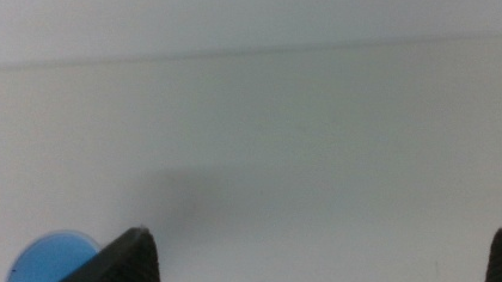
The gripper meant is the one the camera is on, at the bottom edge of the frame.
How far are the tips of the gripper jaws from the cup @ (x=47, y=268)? 34 cm
